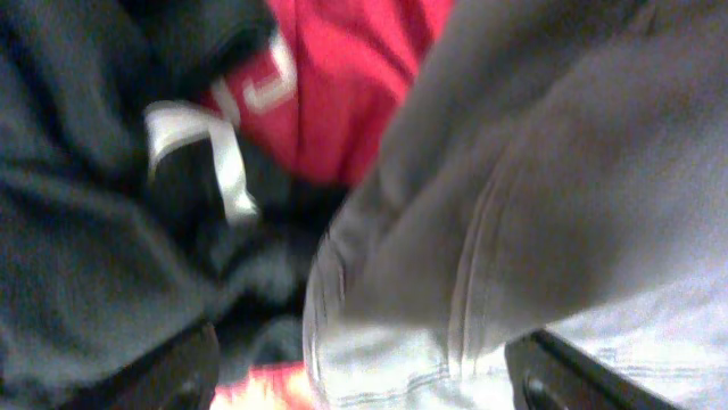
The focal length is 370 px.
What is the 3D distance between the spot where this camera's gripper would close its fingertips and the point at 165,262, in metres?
0.07

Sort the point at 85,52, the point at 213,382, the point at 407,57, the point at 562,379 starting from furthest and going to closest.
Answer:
the point at 407,57
the point at 85,52
the point at 213,382
the point at 562,379

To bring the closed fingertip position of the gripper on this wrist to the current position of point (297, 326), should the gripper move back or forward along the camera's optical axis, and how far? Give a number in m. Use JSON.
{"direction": "forward", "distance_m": 0.047}

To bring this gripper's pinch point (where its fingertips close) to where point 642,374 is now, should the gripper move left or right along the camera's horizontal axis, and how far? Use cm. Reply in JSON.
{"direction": "right", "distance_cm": 9.6}

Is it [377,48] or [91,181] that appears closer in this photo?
[91,181]

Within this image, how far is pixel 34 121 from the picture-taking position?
0.413ft

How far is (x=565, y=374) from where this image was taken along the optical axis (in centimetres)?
6.8

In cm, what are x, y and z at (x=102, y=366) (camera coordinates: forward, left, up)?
(11.7, 8.4, -5.1)

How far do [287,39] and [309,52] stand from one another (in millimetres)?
11

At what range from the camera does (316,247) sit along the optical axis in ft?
0.49

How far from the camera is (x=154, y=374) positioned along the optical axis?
0.220 ft

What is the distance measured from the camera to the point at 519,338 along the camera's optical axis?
88 mm

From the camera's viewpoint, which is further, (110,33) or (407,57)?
(407,57)

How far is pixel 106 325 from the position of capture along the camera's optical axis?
0.12m

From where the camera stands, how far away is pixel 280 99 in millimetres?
163

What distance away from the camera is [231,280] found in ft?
0.44

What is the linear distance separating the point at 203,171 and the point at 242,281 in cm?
4.7

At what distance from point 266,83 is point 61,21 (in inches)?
2.81

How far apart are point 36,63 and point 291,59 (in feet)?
0.29

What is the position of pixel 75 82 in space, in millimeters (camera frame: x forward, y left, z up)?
(125, 99, 42)

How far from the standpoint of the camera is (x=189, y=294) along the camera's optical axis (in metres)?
0.12

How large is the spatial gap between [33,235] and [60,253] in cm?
1.3

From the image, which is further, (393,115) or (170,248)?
(393,115)

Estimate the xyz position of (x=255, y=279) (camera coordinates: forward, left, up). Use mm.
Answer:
(138, 41, -28)

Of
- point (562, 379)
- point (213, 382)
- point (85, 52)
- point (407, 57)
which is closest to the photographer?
point (562, 379)

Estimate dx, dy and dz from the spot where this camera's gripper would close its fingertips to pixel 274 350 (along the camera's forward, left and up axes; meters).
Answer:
(0.048, 0.034, -0.022)

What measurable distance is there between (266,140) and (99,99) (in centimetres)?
6.2
